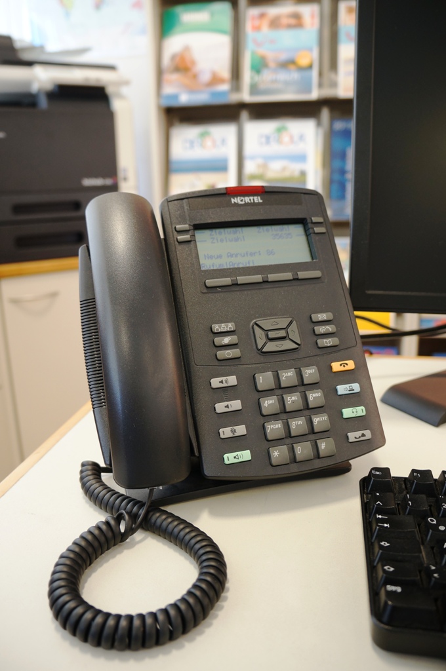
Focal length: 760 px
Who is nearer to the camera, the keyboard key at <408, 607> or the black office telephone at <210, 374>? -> Looks like the keyboard key.
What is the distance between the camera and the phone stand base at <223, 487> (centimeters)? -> 51.8 cm, roughly.
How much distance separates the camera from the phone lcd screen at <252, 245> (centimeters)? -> Somewhere near 57.8 cm.
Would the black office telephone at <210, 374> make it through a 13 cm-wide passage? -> Nope.
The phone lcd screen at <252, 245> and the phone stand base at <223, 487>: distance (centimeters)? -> ~18.5 cm
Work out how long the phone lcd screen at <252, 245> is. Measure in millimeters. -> Approximately 84 mm.
